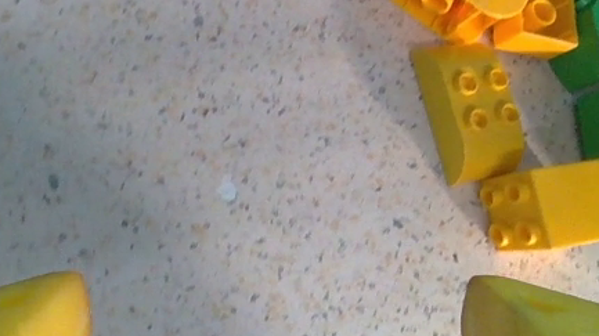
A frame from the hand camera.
the yellow bricks lateral offset = 8cm to the right
the yellow bricks camera depth = 23cm
